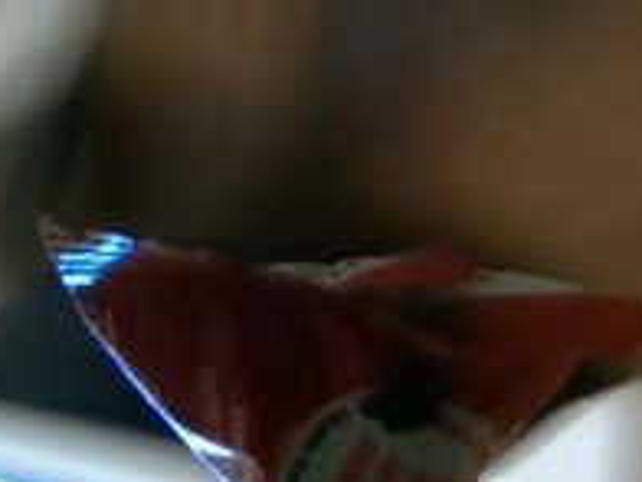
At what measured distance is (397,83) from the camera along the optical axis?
0.18 metres

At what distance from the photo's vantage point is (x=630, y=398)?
0.593 feet

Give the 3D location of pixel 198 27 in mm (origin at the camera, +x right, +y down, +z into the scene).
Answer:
(-24, -42, 209)

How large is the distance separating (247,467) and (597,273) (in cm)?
10.8

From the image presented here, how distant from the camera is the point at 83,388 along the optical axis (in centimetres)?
18.4

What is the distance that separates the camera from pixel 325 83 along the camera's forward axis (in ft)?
0.64

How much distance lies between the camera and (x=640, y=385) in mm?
178

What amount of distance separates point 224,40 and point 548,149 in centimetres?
7.0

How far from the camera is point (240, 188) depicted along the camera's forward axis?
0.22 m

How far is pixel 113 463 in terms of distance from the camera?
0.545ft

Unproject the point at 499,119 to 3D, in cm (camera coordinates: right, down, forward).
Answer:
(3.0, -2.0, 17.4)

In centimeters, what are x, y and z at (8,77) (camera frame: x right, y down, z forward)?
(-6.8, -3.6, 22.9)

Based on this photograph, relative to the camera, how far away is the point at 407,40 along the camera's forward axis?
17.9 centimetres

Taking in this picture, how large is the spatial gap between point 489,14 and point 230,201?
7.8 cm

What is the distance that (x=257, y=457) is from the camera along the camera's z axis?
8.1cm

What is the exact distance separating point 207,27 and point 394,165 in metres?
0.05

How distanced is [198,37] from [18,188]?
0.07 m
